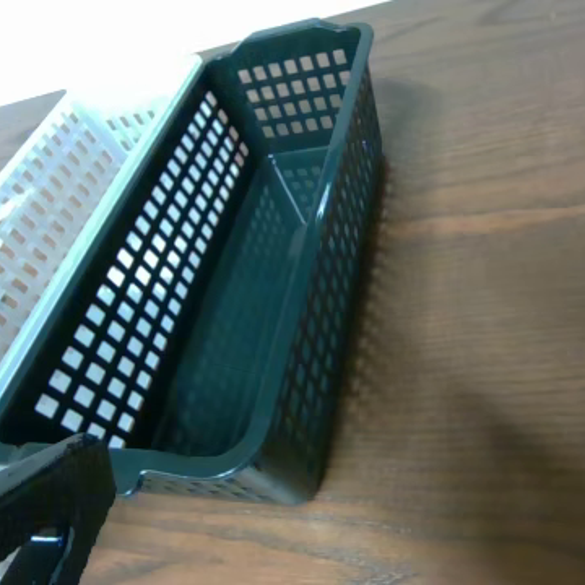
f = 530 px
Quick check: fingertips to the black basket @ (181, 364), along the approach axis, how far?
193 mm
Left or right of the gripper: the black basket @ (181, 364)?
left
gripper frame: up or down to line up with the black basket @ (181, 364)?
down
